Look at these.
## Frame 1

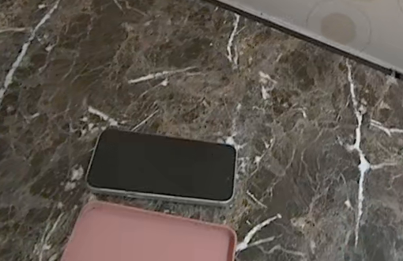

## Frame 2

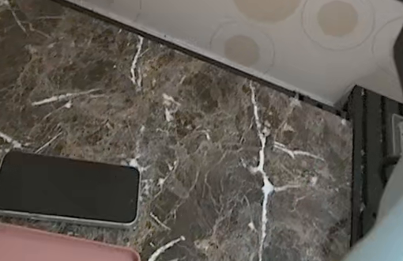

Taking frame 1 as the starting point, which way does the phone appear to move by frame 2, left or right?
Left
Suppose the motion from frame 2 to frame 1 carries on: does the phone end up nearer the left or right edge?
Right
